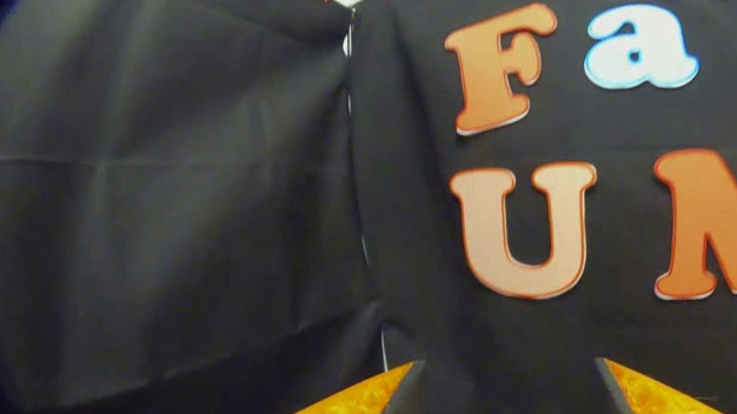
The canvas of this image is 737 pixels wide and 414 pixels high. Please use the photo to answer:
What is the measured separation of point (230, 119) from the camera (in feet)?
2.384

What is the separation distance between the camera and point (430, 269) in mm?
914

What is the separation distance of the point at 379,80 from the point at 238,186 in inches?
20.39

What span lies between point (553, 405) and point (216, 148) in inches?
36.73

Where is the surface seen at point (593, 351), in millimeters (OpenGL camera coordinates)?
(421, -335, -596)

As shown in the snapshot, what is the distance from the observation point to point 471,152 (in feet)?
2.639

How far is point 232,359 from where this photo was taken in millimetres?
643

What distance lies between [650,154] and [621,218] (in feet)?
0.482

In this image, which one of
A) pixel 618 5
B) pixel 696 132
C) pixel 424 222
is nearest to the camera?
pixel 696 132

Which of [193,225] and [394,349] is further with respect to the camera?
[394,349]

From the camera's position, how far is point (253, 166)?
762 millimetres

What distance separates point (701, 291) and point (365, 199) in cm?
82.4

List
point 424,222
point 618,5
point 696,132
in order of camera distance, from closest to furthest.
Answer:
point 696,132
point 618,5
point 424,222

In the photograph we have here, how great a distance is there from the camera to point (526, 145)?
70.4 cm

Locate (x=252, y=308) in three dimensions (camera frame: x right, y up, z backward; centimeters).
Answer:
(-24.4, -21.7, -70.5)

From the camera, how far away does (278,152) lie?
0.820 metres

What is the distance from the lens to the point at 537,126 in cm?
69.0

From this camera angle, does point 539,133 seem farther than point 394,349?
No

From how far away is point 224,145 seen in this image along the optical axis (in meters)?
0.707

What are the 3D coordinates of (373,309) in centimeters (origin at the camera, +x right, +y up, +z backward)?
(0.2, -31.3, -99.7)

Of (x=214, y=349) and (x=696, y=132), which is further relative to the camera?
(x=214, y=349)

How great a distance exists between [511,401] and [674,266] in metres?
0.554

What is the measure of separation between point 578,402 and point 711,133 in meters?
0.693
